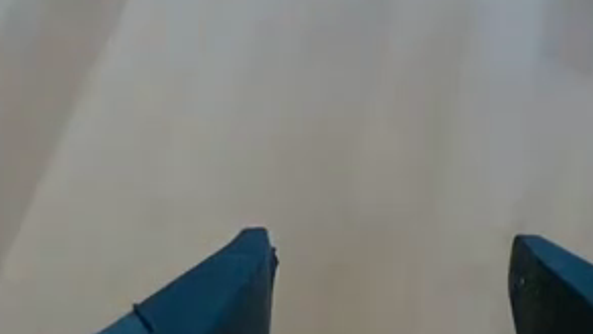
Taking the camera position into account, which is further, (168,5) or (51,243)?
(168,5)

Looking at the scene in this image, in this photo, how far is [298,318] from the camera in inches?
12.30

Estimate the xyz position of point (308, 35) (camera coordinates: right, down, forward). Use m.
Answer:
(0.007, -0.074, 0.369)

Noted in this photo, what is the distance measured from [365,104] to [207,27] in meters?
0.095

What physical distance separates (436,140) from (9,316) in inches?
9.02

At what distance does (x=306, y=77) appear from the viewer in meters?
0.359

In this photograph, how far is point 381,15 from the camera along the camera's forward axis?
387 millimetres

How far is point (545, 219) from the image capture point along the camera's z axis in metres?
0.366

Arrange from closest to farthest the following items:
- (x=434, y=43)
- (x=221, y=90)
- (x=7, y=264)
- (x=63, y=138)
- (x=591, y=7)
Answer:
(x=7, y=264) < (x=63, y=138) < (x=221, y=90) < (x=434, y=43) < (x=591, y=7)

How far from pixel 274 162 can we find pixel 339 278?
67 millimetres

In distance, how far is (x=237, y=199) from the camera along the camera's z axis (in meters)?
0.325

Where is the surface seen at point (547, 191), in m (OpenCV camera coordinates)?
(0.146, 0.014, 0.373)

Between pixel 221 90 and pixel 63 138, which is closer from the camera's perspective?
pixel 63 138

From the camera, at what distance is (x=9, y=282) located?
0.288 metres

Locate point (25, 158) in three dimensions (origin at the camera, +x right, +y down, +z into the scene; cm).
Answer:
(-12.3, -0.4, 30.7)

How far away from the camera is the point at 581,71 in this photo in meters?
0.412

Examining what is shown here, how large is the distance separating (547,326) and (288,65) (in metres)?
0.285

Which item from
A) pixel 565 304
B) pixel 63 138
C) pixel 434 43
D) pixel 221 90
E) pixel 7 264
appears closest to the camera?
pixel 565 304

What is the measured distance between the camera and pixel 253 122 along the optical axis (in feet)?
1.122

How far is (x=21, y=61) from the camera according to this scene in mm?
322

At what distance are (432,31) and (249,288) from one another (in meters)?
0.334

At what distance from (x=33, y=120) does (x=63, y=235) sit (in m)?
0.058

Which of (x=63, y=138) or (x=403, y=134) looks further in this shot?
(x=403, y=134)
